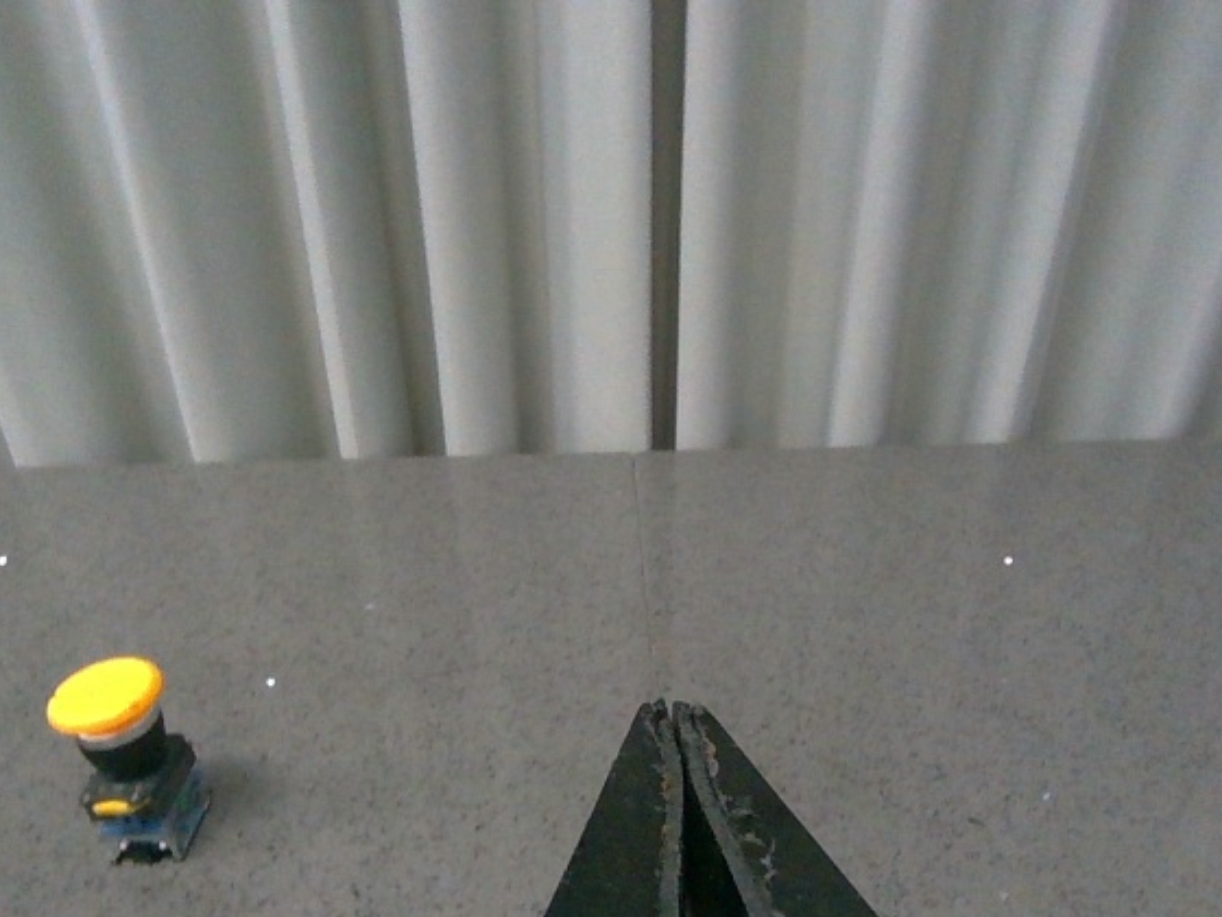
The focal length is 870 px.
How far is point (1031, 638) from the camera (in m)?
0.447
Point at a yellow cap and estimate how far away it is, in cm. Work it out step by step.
Position in the image: (105, 697)
Edge pixels: (53, 696), (160, 696)
Size in the image = 160 − 53 = 107 px
Actual size ≈ 3.8 cm
Distance from the camera = focal length × actual size / size in the image = 870 × 3.8 / 107 = 30.9 cm
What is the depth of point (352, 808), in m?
0.358
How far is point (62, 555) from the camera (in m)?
0.543
